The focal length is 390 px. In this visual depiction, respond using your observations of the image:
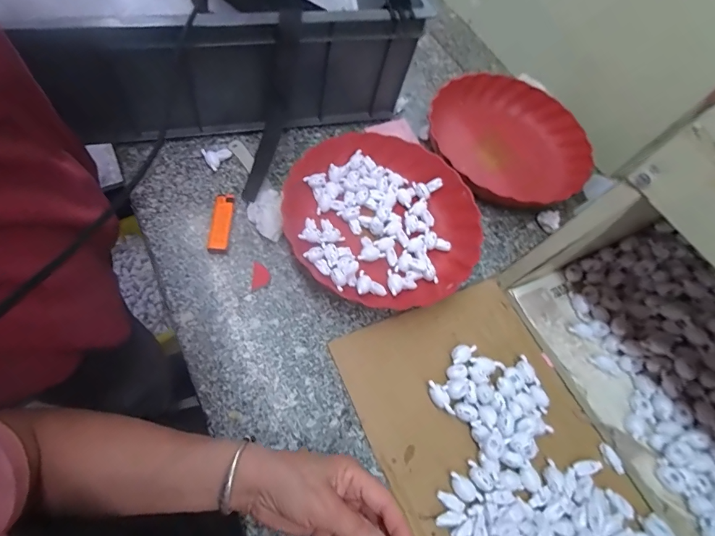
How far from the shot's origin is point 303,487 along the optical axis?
0.971 ft

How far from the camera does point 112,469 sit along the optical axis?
29.4 cm

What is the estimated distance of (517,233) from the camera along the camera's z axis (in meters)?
0.569

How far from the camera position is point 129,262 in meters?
1.125

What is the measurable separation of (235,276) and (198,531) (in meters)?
0.286

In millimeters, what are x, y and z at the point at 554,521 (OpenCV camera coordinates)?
(183, 237, 391)

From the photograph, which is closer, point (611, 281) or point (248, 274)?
point (248, 274)

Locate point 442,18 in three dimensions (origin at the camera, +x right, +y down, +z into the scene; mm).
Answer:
(166, -496, 771)

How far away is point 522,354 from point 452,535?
0.201 m

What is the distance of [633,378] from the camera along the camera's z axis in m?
0.484

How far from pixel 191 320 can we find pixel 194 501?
0.180 metres

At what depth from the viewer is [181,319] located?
423 mm

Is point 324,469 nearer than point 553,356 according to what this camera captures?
Yes

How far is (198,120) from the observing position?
0.515m

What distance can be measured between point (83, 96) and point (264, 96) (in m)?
0.211

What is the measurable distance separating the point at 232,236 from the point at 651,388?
51.5 centimetres

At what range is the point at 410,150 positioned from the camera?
1.757 ft

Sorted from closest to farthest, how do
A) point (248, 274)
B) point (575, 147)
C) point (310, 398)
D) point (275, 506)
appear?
point (275, 506) < point (310, 398) < point (248, 274) < point (575, 147)

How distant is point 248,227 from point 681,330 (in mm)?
526

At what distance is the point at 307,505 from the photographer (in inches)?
11.46

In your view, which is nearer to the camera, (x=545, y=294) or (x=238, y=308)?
(x=238, y=308)

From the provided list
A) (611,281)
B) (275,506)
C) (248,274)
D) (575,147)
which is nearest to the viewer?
(275,506)

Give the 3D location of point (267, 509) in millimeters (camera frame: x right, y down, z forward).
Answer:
(-70, 185, 303)
